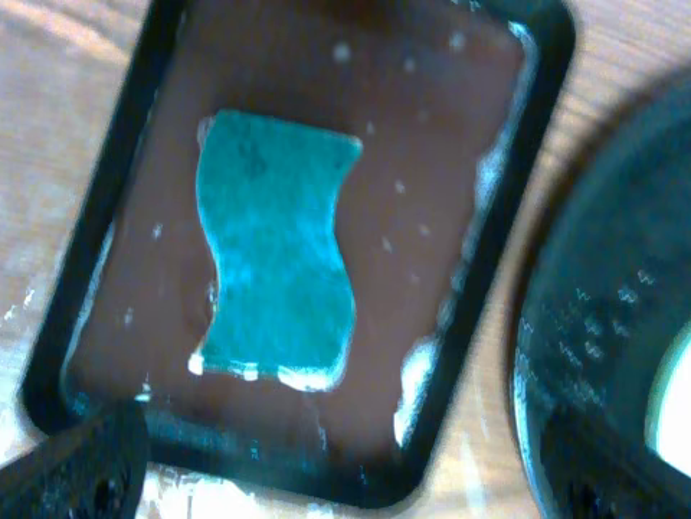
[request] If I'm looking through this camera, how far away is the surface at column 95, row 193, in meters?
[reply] The surface at column 95, row 193 sits about 0.201 m away.
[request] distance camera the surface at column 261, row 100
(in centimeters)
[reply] Roughly 22.9 cm.
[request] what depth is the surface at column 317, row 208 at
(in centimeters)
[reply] Roughly 21.9 cm from the viewpoint.
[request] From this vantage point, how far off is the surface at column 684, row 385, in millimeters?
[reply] 299 mm.
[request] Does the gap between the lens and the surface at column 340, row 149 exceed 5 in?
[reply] yes
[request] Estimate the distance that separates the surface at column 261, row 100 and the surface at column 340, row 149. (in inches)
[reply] It comes to 1.9 in.
